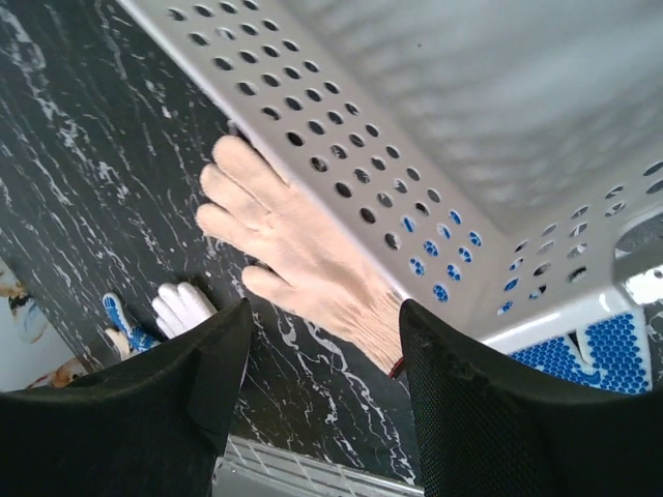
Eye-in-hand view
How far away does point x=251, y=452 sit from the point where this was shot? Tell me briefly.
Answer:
57.5 cm.
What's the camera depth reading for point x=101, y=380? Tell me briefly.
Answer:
7.3 cm or so.
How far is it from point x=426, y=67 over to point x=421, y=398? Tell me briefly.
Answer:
Straight line: 15.5 cm.
